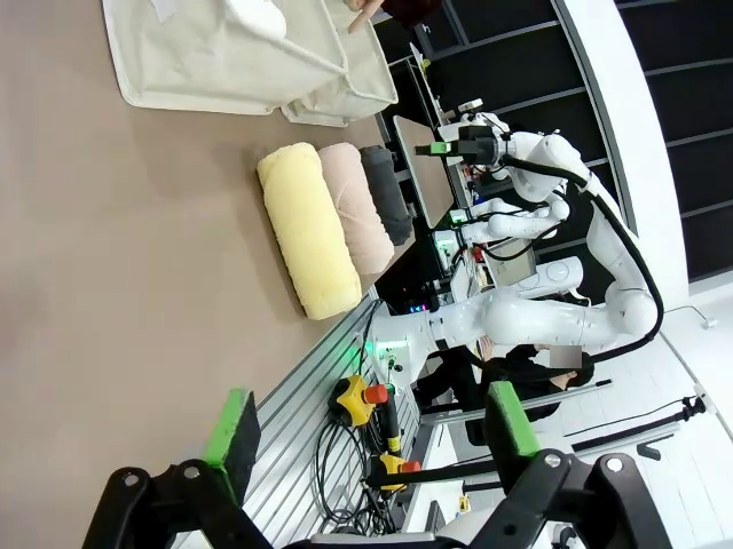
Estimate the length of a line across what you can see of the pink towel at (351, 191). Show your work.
True size: about 21.7 cm
Edge pixels: (336, 144), (379, 272)
Size in pixels = sqrt((379 - 336)^2 + (272 - 144)^2) = 135 px
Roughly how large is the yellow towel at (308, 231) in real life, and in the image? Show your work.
True size: about 20.8 cm
Edge pixels: (281, 149), (336, 314)
Size in pixels = sqrt((336 - 281)^2 + (314 - 149)^2) = 174 px
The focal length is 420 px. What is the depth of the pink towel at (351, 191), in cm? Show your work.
Distance = focal length * true size / size in pixels = 420 * 21.7 / 135 = 67.5 cm
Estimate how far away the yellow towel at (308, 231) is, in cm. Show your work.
Distance = focal length * true size / size in pixels = 420 * 20.8 / 174 = 50.2 cm
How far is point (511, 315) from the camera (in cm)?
89.3
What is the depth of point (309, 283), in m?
0.488
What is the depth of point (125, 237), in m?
0.294
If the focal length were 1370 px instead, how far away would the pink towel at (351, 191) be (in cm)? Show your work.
Distance = focal length * true size / size in pixels = 1370 * 21.7 / 135 = 220.2 cm
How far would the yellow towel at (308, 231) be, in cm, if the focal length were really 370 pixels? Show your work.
Distance = focal length * true size / size in pixels = 370 * 20.8 / 174 = 44.2 cm
